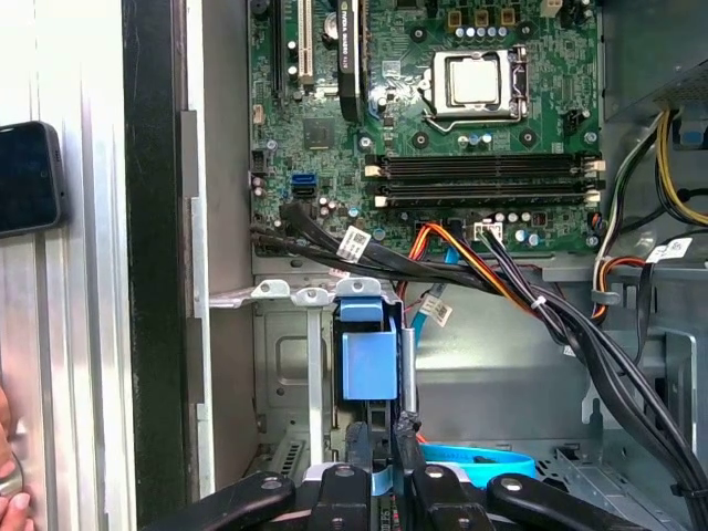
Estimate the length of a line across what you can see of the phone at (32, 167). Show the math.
Real size ≈ 8.0 cm
Opposite edges: (32, 122), (32, 230)
Apparent size = 230 - 122 = 108 px
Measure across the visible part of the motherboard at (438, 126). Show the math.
Real size ≈ 24.6 cm
Opposite edges: (251, 126), (599, 126)
Apparent size = 599 - 251 = 348 px
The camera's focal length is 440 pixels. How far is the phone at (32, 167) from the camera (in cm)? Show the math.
Distance from the camera = focal length × real size / apparent size = 440 × 8.0 / 108 = 32.6 cm
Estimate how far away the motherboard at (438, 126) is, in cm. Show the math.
Distance from the camera = focal length × real size / apparent size = 440 × 24.6 / 348 = 31.1 cm
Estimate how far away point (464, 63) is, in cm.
30.4
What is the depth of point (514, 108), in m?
0.305
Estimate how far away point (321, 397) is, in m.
0.175
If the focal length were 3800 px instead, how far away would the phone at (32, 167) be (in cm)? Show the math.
Distance from the camera = focal length × real size / apparent size = 3800 × 8.0 / 108 = 281.5 cm
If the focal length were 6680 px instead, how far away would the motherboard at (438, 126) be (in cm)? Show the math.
Distance from the camera = focal length × real size / apparent size = 6680 × 24.6 / 348 = 472.2 cm
